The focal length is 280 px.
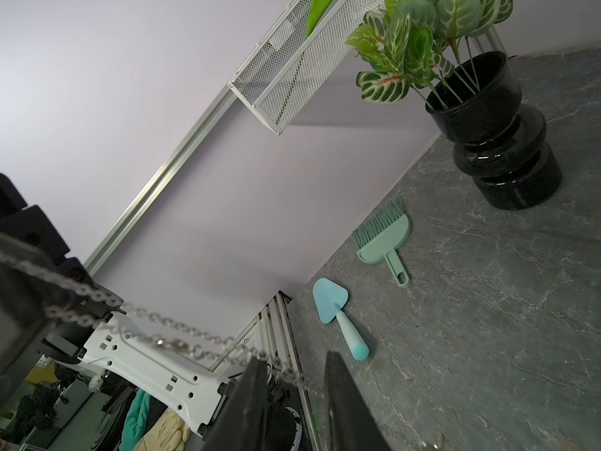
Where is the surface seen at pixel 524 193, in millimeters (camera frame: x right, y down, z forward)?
(291, -39, 367)

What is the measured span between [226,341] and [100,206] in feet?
1.327

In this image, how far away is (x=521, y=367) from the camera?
0.295 meters

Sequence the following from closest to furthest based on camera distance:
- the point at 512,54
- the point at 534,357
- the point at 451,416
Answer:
the point at 534,357, the point at 451,416, the point at 512,54

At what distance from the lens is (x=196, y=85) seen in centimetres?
50.0

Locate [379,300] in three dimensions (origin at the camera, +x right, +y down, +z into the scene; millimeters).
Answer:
(131, 116, 472)

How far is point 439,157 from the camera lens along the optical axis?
560mm

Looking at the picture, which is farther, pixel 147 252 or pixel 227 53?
pixel 147 252

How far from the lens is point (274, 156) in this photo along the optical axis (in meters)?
0.581

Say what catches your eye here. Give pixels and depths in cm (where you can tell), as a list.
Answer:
- necklace (174, 327)
- green brush (383, 243): 52.9 cm

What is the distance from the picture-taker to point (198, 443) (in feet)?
1.953

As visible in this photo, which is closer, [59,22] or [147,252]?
[59,22]

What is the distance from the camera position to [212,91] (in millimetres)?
510

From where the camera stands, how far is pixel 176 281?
631mm

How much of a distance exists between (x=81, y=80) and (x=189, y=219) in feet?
0.962

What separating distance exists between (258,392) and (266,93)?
15.20 inches

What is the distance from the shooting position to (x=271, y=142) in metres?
0.568

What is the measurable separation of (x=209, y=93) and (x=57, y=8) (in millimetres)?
253
